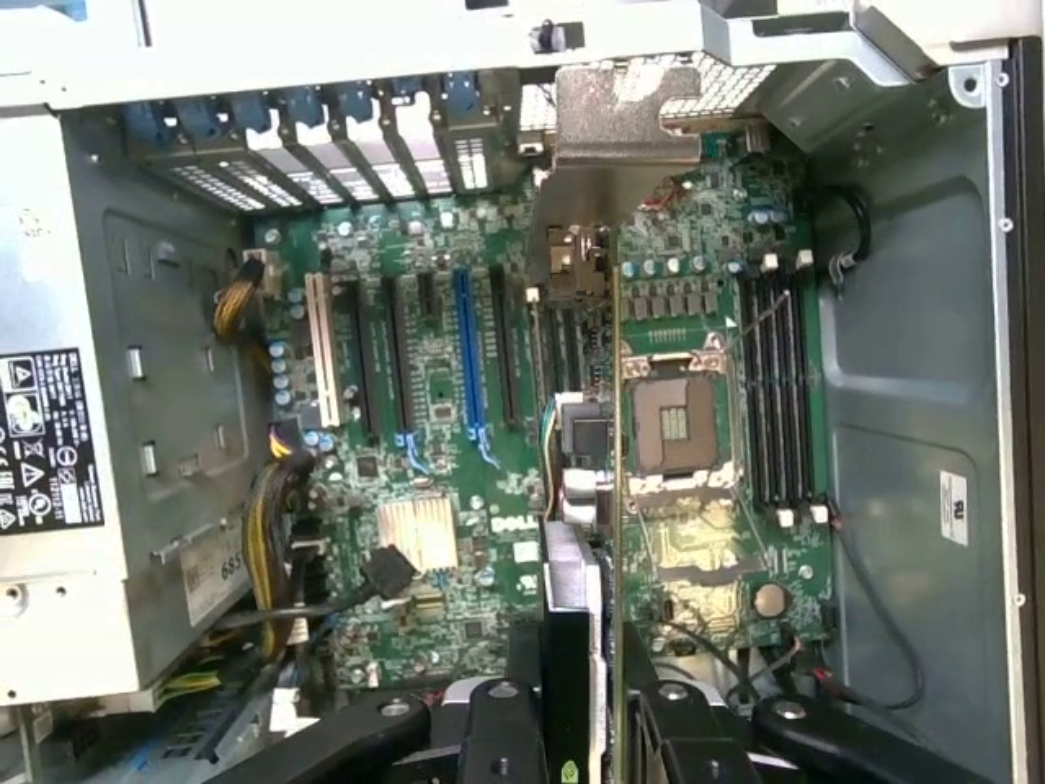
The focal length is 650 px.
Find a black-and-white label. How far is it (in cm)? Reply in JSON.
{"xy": [49, 472], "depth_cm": 22.6}
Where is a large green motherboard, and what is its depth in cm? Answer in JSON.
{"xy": [430, 464], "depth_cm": 37.9}
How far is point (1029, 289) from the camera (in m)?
0.226
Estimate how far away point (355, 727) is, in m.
0.096
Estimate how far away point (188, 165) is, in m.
0.270
